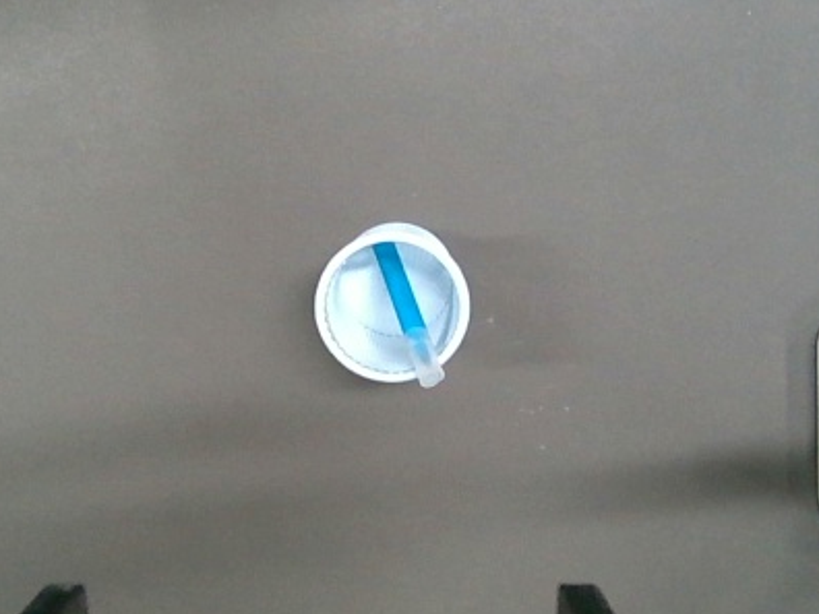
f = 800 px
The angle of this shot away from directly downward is 12°.
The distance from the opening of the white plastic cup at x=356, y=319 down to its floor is 89 mm.
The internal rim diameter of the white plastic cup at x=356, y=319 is 83 mm.
